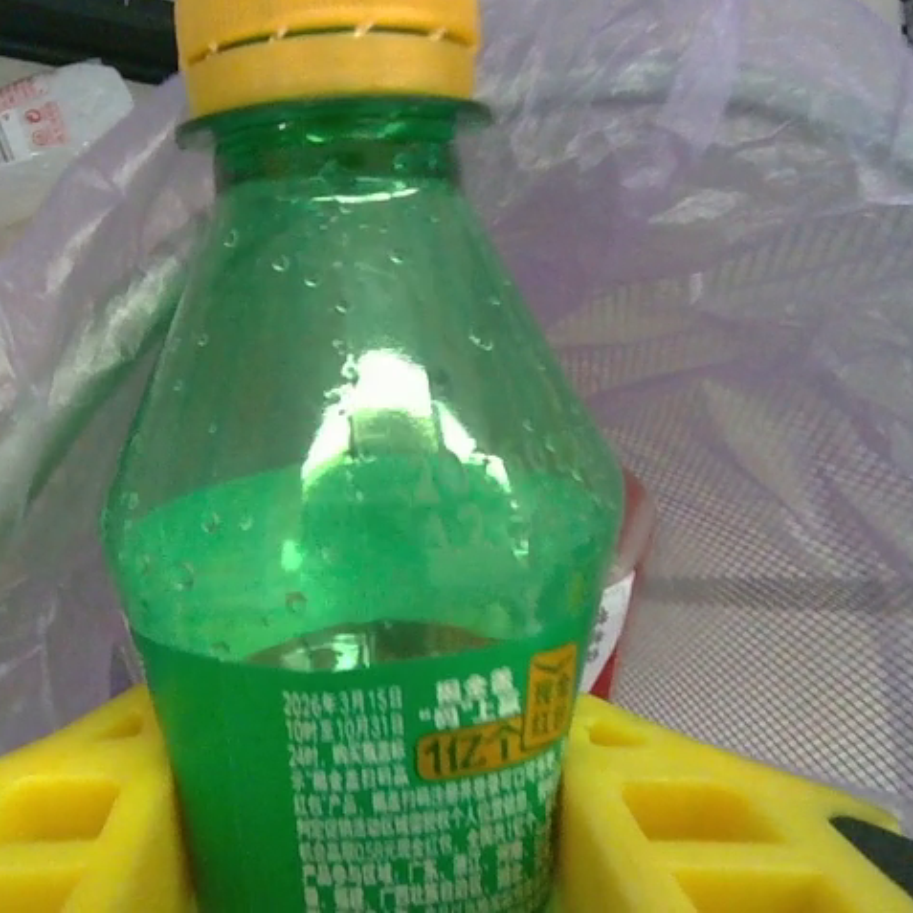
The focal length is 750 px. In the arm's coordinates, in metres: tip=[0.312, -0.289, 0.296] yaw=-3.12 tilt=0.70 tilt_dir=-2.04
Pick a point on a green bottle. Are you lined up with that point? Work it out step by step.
Green bottle: pixel (366, 502)
Spot straight below the gripper: (372, 740)
Error right in the picture: about -0.013 m
Error up in the picture: about 0.026 m
Picture right, in the arm's axes = (cos(yaw), sin(yaw)) = (cos(-3.12), sin(-3.12)) = (-1.000, -0.022)
Picture up, in the arm's axes = (-sin(yaw), cos(yaw)) = (0.022, -1.000)
Move = error right * picture right + error up * picture up = -0.013 * (-1.000, -0.022) + 0.026 * (0.022, -1.000) = (0.014, -0.026) m
Goal = tip + move = (0.312, -0.289) + (0.014, -0.026) = (0.326, -0.315) m
Distance to move = sqrt(0.014^2 + (-0.026)^2) = 0.030 m
Lined up (within 0.02 m)? 0.030 >= 0.02, so no
